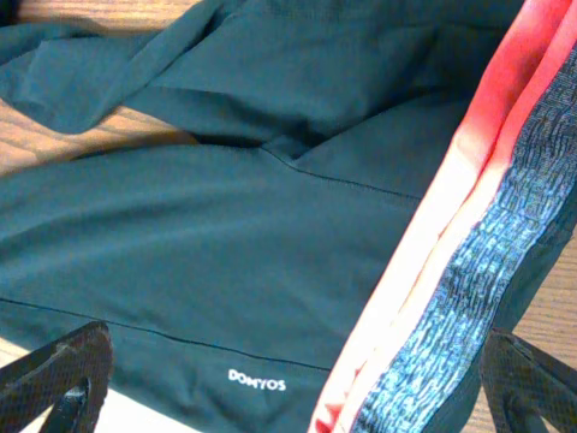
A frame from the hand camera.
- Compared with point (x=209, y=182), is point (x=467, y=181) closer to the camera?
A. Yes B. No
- A.
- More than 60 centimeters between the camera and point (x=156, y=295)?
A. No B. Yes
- A.
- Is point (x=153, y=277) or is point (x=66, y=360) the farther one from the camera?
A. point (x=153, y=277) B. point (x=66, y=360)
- A.
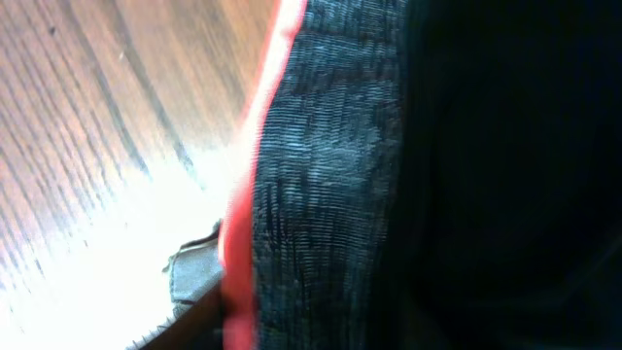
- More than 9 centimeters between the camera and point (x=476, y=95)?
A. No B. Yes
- B.
